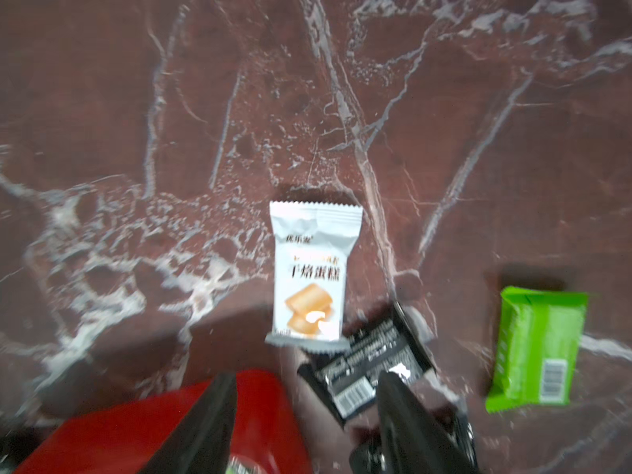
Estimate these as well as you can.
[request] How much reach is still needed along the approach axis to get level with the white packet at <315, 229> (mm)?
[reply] 82 mm
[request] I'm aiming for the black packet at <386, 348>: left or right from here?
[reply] right
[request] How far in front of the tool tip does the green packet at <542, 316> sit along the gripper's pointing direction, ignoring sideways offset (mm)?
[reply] 64 mm
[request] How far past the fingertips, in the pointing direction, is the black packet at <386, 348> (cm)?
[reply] 6.0 cm
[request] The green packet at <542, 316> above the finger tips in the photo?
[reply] yes
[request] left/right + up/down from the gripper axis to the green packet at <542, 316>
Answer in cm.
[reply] 14.6 cm right, 2.9 cm down
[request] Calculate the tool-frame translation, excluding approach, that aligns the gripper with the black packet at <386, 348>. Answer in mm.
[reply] 52 mm right, 50 mm down
